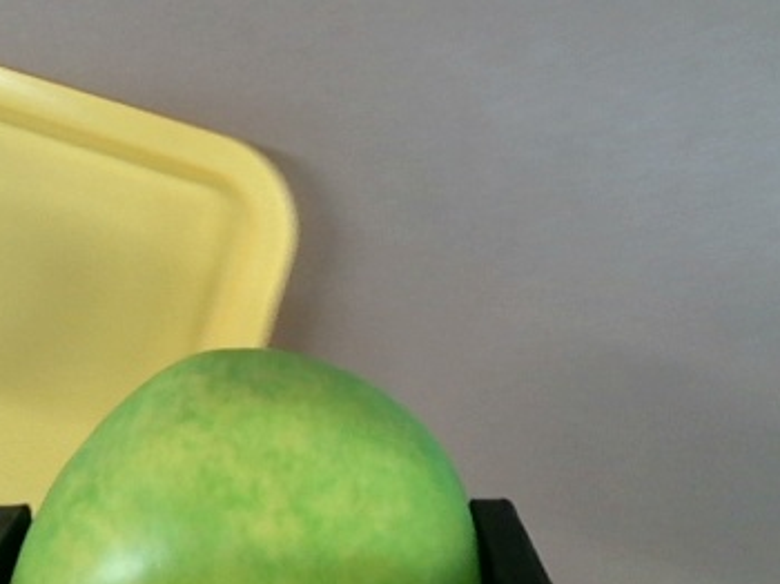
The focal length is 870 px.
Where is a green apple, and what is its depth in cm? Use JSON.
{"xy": [246, 567], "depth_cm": 12.3}
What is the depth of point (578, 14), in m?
0.339
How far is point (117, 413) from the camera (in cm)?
14.8
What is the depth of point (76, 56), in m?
0.352
